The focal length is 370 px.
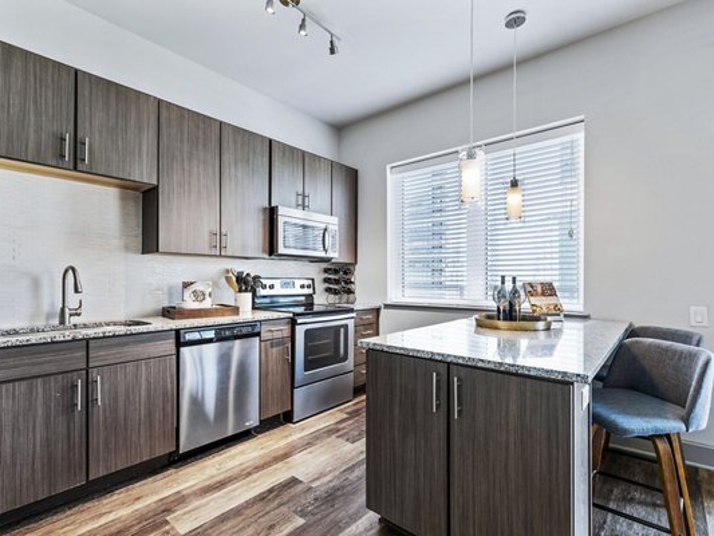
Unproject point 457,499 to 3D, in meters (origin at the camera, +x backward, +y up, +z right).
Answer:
(-1.51, -0.93, 0.40)

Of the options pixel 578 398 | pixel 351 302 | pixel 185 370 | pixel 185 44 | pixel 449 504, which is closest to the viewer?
pixel 578 398

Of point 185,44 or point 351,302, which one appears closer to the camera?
point 185,44

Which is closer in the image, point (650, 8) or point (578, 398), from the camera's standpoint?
point (578, 398)

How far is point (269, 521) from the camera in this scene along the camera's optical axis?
1.83m

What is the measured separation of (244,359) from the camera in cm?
273

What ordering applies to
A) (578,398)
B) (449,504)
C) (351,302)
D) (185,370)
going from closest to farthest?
1. (578,398)
2. (449,504)
3. (185,370)
4. (351,302)

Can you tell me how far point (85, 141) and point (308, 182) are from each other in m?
1.90

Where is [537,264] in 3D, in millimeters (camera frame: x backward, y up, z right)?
(-3135, 27, 1482)

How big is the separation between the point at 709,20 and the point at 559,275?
181cm

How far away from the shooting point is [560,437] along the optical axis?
1.29 meters

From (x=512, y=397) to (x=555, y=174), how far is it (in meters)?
2.31

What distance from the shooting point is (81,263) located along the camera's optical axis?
8.05 ft

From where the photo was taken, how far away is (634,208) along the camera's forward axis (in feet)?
8.67

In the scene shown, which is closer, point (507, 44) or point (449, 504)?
point (449, 504)

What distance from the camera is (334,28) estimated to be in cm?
268

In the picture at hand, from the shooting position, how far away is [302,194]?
360 cm

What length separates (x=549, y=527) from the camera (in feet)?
4.27

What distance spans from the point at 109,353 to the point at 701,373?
9.37ft

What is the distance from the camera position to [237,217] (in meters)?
3.07

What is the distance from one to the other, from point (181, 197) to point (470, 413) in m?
2.39

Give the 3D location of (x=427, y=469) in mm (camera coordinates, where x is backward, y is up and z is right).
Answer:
(-1598, -857, 299)

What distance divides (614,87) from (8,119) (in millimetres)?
3809
